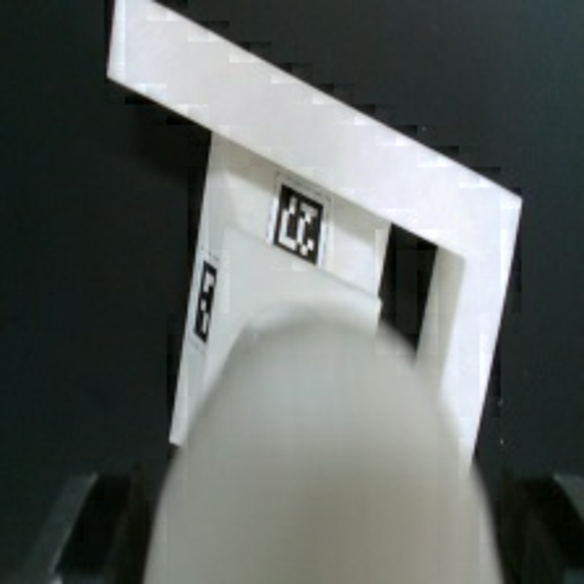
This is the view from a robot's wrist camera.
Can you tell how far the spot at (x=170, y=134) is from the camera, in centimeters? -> About 19.2 centimeters.
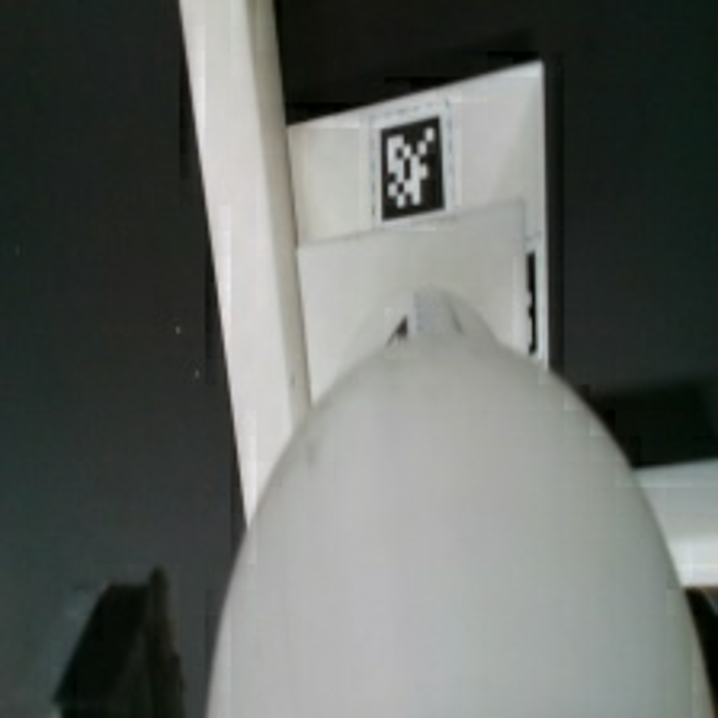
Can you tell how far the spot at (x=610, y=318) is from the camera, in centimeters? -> About 18.3 centimeters.
